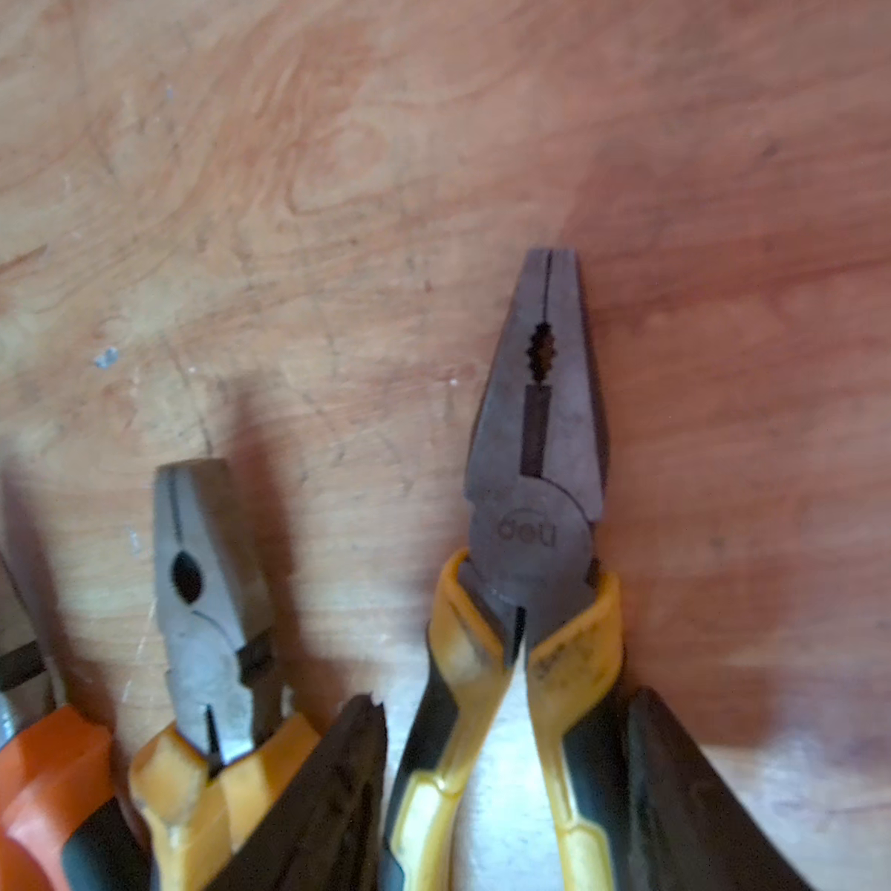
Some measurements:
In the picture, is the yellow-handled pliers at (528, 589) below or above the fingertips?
Above

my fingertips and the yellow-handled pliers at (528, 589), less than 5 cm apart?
Yes

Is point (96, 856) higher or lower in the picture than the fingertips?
Lower

